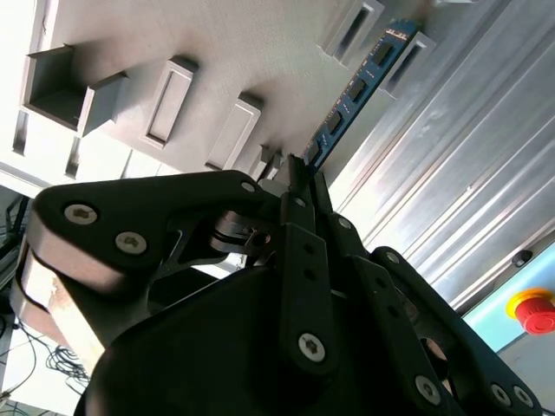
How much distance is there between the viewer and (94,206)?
0.08 metres

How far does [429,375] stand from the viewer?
7.1cm

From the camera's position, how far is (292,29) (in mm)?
205

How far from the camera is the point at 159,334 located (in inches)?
2.44

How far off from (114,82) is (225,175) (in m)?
0.14

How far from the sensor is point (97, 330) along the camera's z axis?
67 mm

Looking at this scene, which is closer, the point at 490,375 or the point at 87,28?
the point at 490,375

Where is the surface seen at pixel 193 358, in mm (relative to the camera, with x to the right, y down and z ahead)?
(-15, 27, 61)

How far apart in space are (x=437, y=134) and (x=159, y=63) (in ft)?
0.64

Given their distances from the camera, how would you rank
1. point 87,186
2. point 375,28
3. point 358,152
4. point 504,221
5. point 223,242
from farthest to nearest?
point 504,221 > point 358,152 > point 375,28 > point 223,242 > point 87,186

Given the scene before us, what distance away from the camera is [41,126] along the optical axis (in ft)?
0.82

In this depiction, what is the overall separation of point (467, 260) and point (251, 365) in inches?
11.49

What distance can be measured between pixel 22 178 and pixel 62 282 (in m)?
0.26

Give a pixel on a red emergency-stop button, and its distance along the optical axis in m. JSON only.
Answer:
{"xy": [534, 312], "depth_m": 0.261}

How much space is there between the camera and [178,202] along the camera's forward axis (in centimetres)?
9.5

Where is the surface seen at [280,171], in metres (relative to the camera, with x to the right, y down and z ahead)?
(0.002, -0.016, 0.164)

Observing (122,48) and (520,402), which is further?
(122,48)

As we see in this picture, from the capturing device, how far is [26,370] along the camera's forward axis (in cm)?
164.2
